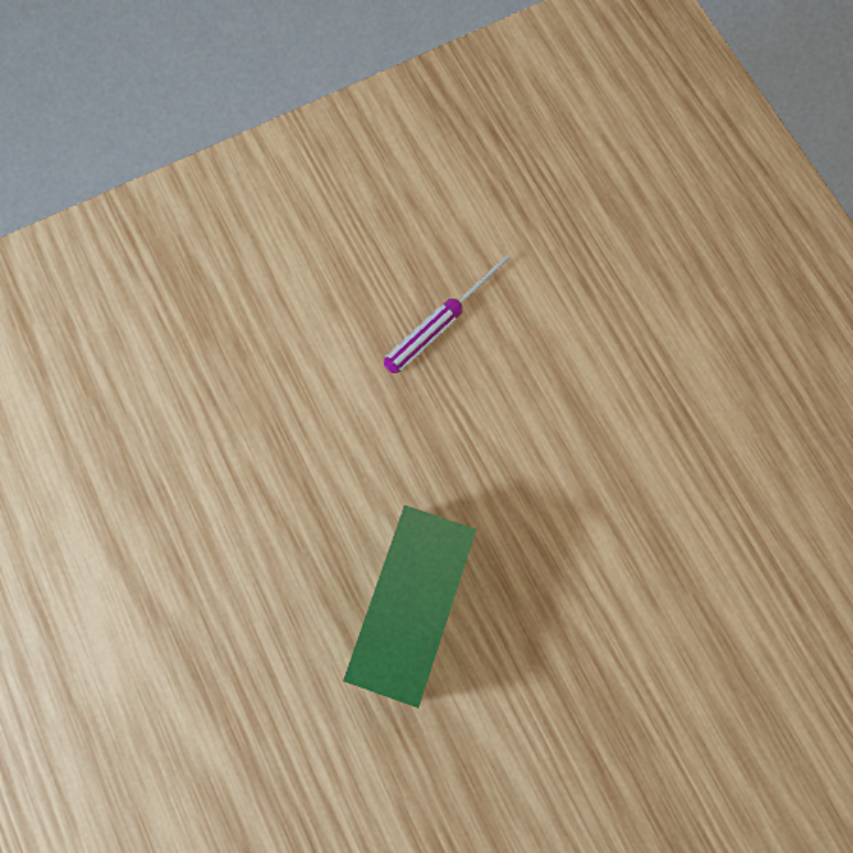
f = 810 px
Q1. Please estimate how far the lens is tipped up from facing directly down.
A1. 14°

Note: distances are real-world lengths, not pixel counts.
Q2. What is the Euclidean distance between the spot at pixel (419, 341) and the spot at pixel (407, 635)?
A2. 19cm

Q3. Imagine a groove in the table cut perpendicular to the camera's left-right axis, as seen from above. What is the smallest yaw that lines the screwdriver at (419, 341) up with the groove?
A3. 45°

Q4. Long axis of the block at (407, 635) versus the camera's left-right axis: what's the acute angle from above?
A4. 71°

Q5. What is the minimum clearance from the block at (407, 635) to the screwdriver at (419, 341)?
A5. 9cm

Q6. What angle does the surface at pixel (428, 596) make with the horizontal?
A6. 0°

